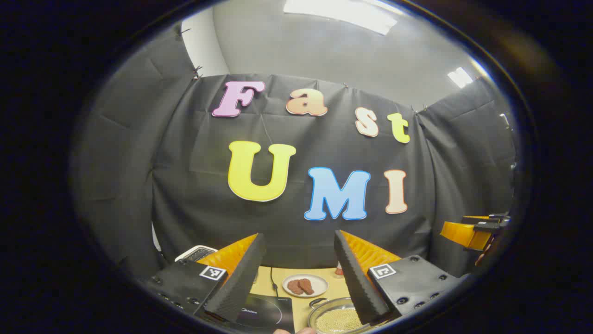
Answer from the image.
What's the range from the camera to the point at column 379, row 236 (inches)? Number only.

27.0

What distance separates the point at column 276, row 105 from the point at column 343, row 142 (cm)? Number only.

43.5

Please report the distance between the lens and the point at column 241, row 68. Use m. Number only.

1.312

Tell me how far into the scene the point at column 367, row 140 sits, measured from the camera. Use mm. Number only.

771

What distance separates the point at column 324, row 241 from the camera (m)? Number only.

0.670

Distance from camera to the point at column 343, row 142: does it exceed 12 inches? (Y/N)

Y

